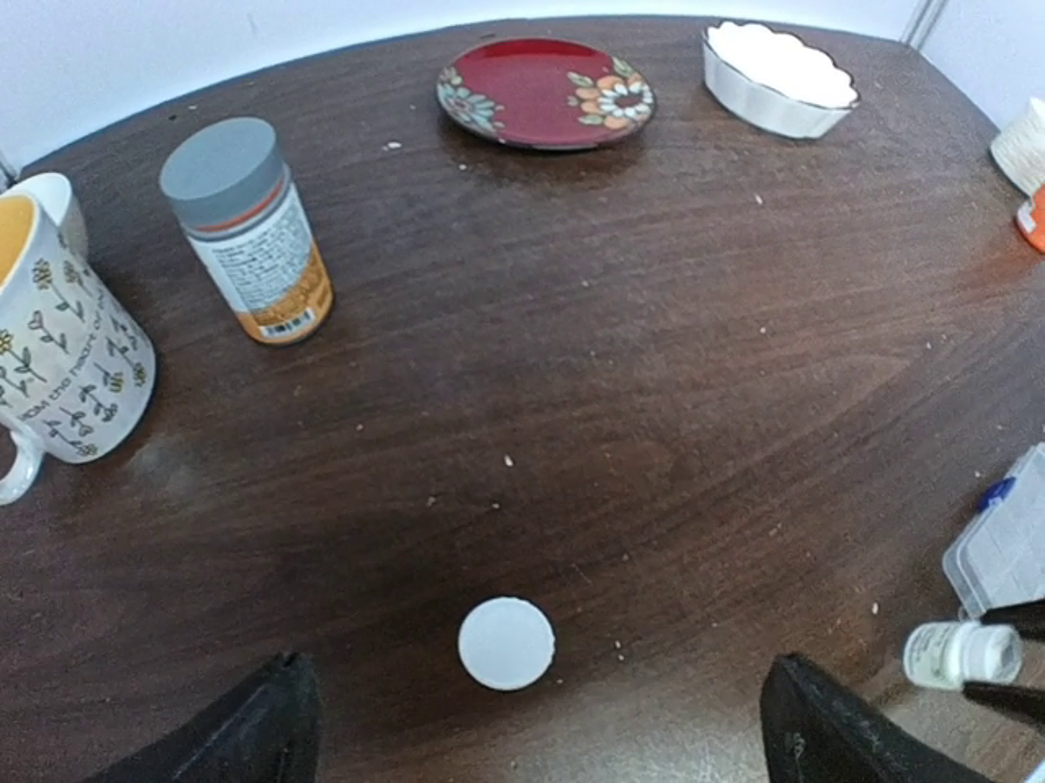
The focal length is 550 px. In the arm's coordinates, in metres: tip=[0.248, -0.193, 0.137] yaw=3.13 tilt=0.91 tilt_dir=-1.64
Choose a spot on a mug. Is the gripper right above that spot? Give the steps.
Mug: at (77, 359)
Where the gripper would land: (526, 684)
Offset right in the image: about -0.199 m
Offset up in the image: about 0.106 m
Image right, in the arm's axes = (cos(yaw), sin(yaw)) = (cos(3.13), sin(3.13)) = (-1.000, 0.012)
Image up, in the arm's axes = (-sin(yaw), cos(yaw)) = (-0.012, -1.000)
Move = offset right * image right + offset up * image up = -0.199 * (-1.000, 0.012) + 0.106 * (-0.012, -1.000) = (0.198, -0.108) m
Goal = tip + move = (0.248, -0.193) + (0.198, -0.108) = (0.446, -0.301) m
Distance to move = sqrt(0.198^2 + (-0.108)^2) = 0.226 m
Lined up (within 0.02 m)? 0.226 >= 0.02, so no
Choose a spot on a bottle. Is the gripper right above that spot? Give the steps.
Bottle: at (226, 183)
Where the gripper would land: (526, 684)
Offset right in the image: about -0.117 m
Offset up in the image: about 0.157 m
Image right, in the arm's axes = (cos(yaw), sin(yaw)) = (cos(3.13), sin(3.13)) = (-1.000, 0.012)
Image up, in the arm's axes = (-sin(yaw), cos(yaw)) = (-0.012, -1.000)
Move = offset right * image right + offset up * image up = -0.117 * (-1.000, 0.012) + 0.157 * (-0.012, -1.000) = (0.115, -0.158) m
Goal = tip + move = (0.248, -0.193) + (0.115, -0.158) = (0.363, -0.351) m
Distance to move = sqrt(0.115^2 + (-0.158)^2) = 0.195 m
Lined up (within 0.02 m)? 0.195 >= 0.02, so no
